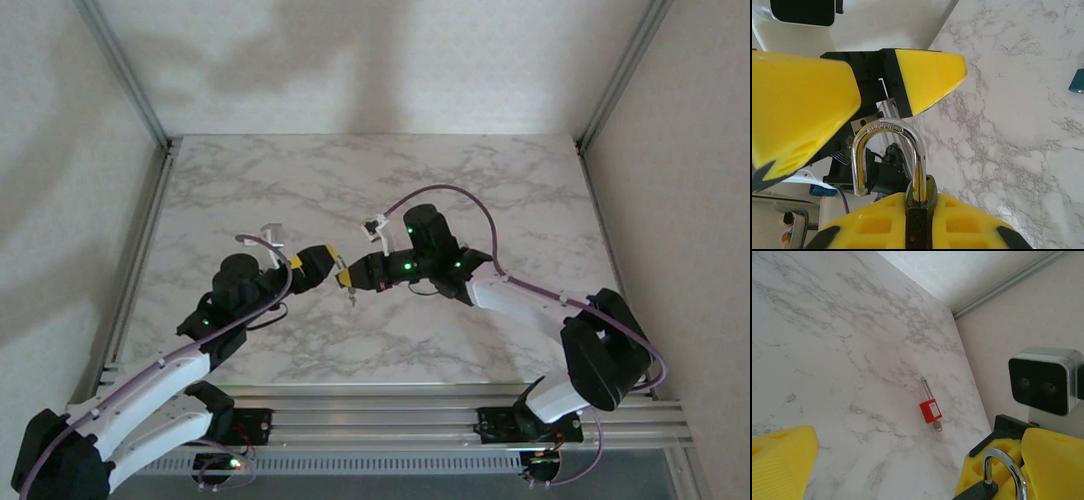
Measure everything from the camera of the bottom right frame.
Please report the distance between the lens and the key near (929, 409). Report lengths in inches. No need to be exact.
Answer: Approx. 17 inches.
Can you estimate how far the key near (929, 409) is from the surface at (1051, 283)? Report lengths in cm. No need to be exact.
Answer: Approx. 65 centimetres.
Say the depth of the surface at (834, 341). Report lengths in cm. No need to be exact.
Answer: Approx. 33 centimetres.
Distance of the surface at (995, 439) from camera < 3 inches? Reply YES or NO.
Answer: NO.
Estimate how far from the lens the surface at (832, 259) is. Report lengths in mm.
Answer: Approx. 402 millimetres.
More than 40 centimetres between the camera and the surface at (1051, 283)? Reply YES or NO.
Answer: YES.
